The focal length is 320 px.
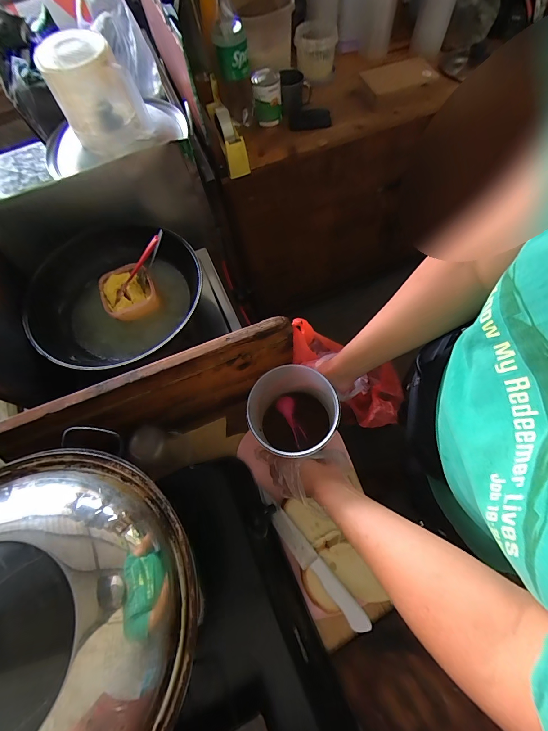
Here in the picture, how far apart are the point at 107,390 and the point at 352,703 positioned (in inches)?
22.70

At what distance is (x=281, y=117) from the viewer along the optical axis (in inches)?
34.48

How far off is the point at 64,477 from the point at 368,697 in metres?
0.539

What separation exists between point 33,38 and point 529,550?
1.300 metres

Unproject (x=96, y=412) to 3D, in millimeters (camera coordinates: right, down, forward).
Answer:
(-255, 67, 457)

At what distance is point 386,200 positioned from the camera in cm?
112.7

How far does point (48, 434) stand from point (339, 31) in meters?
1.227

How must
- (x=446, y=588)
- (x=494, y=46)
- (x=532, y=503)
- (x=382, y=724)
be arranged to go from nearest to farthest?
1. (x=532, y=503)
2. (x=446, y=588)
3. (x=382, y=724)
4. (x=494, y=46)

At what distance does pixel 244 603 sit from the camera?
52.5 centimetres

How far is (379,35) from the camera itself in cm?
93.3

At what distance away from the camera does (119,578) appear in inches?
13.86

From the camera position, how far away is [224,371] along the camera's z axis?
19.73 inches

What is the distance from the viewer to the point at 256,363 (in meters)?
0.528

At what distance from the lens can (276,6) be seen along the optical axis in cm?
75.4

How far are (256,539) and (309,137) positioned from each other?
97.4cm

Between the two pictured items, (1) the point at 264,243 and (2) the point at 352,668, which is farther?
(1) the point at 264,243

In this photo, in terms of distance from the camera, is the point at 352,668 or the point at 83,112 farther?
the point at 83,112

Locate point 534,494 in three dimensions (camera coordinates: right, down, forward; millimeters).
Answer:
(182, 91, 222)

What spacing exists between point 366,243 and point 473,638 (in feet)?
4.124

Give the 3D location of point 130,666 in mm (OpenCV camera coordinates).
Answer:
(-143, 300, 317)

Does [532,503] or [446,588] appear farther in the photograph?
[446,588]

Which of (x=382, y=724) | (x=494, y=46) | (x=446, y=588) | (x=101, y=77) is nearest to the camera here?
(x=446, y=588)

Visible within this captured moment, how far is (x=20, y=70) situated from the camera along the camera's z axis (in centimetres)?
75.4
